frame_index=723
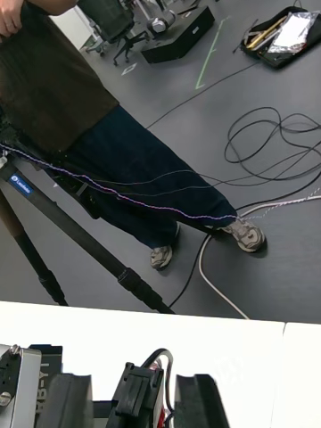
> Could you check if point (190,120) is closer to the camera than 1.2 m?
Nope
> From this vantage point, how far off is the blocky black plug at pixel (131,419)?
Roughly 0.09 m
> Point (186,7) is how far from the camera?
Roughly 3.80 m
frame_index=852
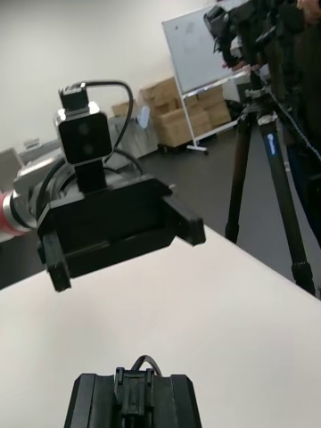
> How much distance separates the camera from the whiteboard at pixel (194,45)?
Roughly 4.37 m
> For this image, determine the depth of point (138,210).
Roughly 0.30 m
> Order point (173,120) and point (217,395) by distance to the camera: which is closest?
Point (217,395)
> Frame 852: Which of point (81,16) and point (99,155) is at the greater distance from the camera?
Point (81,16)
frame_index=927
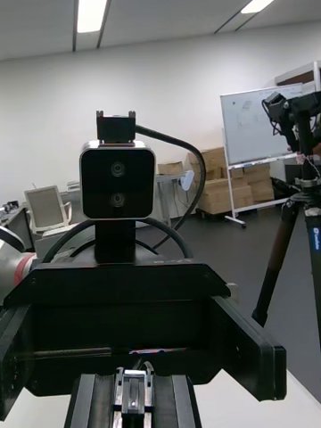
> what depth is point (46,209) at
Roughly 4.16 m
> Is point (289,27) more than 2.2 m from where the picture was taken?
Yep
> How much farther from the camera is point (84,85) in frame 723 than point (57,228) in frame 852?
0.93 m
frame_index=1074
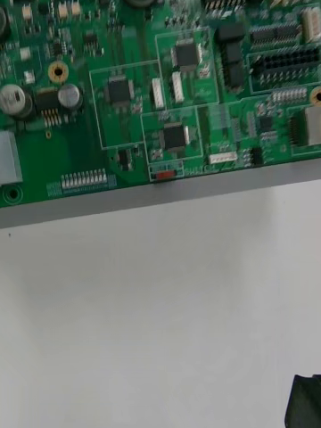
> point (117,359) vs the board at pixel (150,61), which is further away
Point (117,359)
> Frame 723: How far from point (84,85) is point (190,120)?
Roughly 1.42 m
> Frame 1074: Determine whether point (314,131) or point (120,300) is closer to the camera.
Point (314,131)
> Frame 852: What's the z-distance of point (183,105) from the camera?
Roughly 4.66 m
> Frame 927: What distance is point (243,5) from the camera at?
Roughly 4.33 m
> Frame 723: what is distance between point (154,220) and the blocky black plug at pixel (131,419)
Roughly 1.57 m
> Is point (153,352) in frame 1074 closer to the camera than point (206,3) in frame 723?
Yep
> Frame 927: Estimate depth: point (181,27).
Roughly 4.58 m
